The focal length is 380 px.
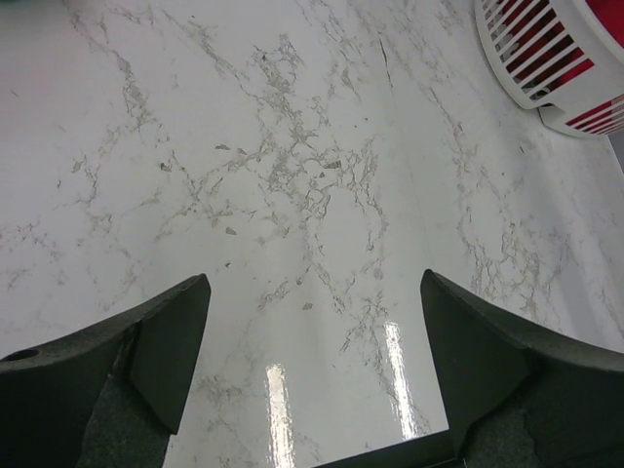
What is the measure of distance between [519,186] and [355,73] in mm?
299

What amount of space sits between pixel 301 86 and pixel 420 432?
0.407 metres

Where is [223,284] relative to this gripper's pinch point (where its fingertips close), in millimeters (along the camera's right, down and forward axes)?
(-84, 26, 200)

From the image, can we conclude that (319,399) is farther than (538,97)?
No

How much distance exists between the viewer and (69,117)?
0.342 m

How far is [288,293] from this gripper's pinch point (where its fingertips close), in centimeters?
22.7

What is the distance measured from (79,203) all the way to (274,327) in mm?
201

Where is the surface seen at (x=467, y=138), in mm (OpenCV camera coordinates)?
(221, -143, 561)

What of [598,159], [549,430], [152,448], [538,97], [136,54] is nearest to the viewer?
[549,430]

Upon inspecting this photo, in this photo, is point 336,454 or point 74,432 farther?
point 336,454

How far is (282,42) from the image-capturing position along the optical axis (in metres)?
0.475

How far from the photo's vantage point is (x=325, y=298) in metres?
0.386

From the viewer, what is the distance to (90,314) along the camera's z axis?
29.9cm

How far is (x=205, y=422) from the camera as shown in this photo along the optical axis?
308 mm

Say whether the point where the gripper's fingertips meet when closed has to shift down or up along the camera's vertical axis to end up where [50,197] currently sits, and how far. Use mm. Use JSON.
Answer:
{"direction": "up", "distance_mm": 51}

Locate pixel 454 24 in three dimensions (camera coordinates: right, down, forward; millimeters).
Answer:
(236, -362, 649)

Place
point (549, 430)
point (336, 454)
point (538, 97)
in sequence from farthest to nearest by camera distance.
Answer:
point (538, 97) → point (336, 454) → point (549, 430)

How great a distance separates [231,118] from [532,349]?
38.8 centimetres

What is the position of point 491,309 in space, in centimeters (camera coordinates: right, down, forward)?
(4.9, 2.1, 10.7)

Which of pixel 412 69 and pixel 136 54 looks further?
pixel 412 69

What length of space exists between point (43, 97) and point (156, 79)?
10.1 cm

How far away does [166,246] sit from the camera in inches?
13.36

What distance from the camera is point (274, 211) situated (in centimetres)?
39.4

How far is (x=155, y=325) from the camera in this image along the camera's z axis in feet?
0.329

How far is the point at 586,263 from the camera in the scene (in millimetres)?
581

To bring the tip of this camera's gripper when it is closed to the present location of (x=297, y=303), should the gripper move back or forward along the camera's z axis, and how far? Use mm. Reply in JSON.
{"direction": "forward", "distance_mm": 223}
